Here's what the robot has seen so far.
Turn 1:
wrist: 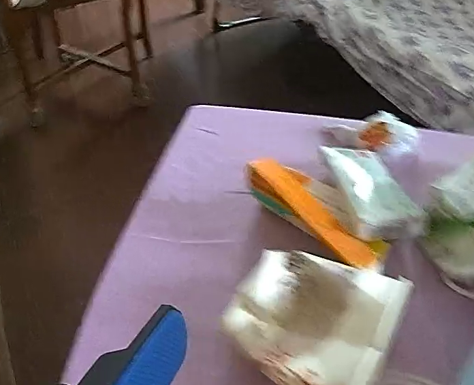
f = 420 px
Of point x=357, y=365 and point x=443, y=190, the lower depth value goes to point x=357, y=365.
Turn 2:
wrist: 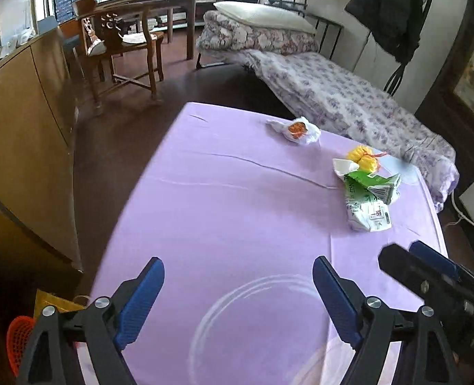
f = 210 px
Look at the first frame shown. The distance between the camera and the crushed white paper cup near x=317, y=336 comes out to 20.0 cm.
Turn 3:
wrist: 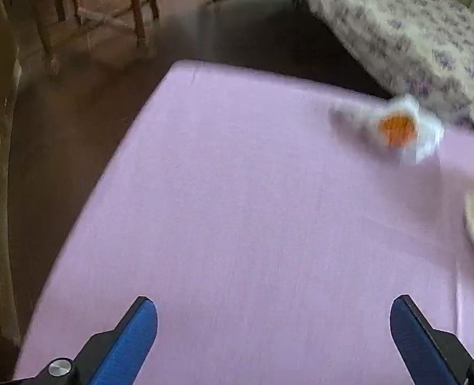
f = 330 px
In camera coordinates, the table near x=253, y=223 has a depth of 18.2 cm.
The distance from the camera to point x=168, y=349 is 14.1 cm.
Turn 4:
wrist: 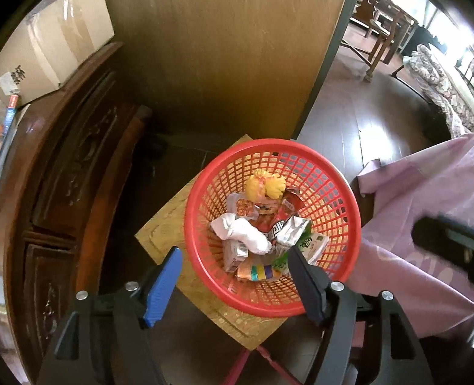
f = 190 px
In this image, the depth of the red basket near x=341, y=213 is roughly 22.2 cm.
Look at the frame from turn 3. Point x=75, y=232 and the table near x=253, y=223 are 10.6 cm apart.
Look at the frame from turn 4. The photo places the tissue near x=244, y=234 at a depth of 23.5 cm.
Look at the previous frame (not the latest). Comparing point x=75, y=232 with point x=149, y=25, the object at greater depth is point x=149, y=25.
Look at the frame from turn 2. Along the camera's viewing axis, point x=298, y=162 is 27.8 cm out.
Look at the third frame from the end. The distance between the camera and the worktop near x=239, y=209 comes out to 22.5 cm.
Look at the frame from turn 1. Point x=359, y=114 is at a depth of 131.2 cm.
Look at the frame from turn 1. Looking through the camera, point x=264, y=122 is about 40.5 cm away.
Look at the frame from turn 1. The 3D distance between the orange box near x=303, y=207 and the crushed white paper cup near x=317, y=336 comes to 9.1 cm.
